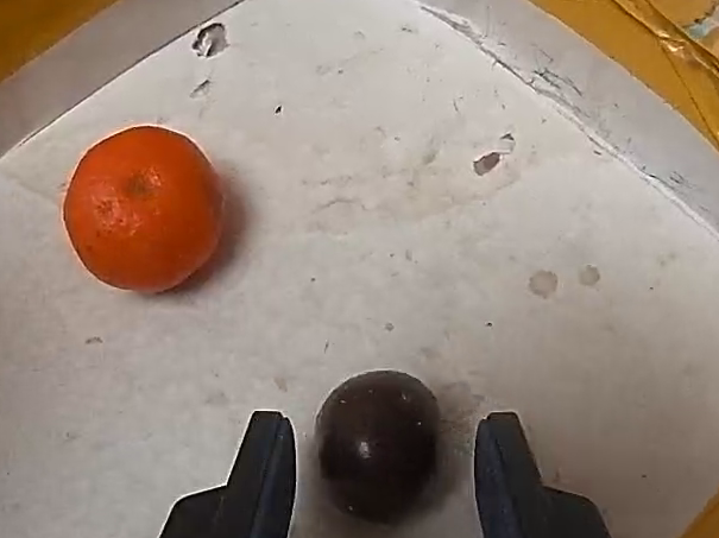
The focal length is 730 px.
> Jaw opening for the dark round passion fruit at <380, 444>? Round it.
about 2 centimetres
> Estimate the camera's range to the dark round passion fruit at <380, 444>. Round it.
about 12 centimetres
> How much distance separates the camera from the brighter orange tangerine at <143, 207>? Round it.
about 14 centimetres
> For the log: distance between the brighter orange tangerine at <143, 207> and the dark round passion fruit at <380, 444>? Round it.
about 7 centimetres
